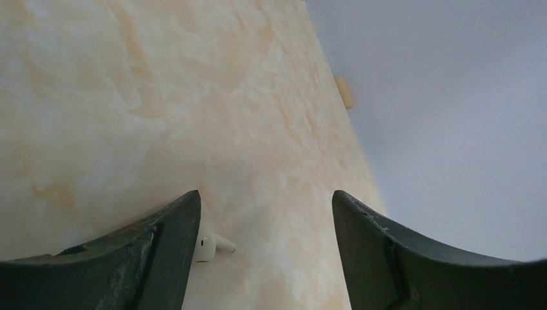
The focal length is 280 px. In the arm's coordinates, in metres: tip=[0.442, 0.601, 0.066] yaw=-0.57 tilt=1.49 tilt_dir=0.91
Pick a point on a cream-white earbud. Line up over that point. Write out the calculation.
Cream-white earbud: pixel (209, 242)
Spot straight below the gripper: (216, 213)
Offset right in the picture ≈ -0.003 m
Offset up in the picture ≈ -0.019 m
Picture right, in the arm's axes = (cos(yaw), sin(yaw)) = (cos(-0.57), sin(-0.57)) = (0.842, -0.540)
Picture up, in the arm's axes = (-sin(yaw), cos(yaw)) = (0.540, 0.842)
Move = offset right × picture right + offset up × picture up = -0.003 × (0.842, -0.540) + (-0.019) × (0.540, 0.842) = (-0.013, -0.014) m
New position = tip + move = (0.442, 0.601) + (-0.013, -0.014) = (0.429, 0.587) m
Length of the move = √((-0.013)² + (-0.014)²) = 0.019 m
Lined up to begin with (within 0.02 m)? 0.019 < 0.02, so yes
